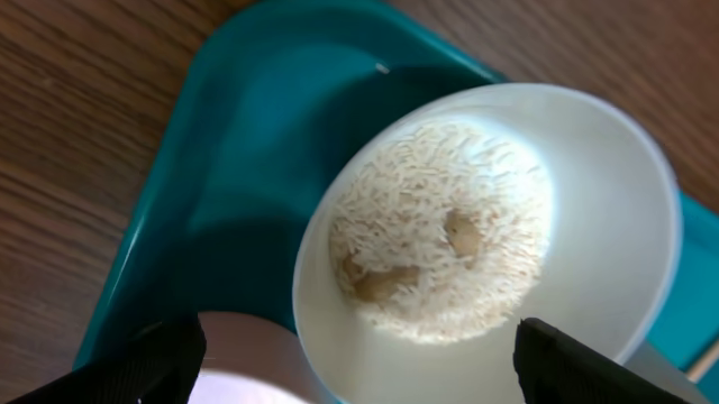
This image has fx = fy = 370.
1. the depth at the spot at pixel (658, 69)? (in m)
0.148 metres
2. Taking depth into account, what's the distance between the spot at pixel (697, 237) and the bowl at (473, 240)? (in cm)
11.6 centimetres
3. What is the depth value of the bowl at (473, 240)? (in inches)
5.7 inches
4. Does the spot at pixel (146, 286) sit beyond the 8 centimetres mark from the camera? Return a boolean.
true
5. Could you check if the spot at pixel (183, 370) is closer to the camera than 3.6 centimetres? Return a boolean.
false
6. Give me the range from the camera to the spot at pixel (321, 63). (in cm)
12.9 centimetres
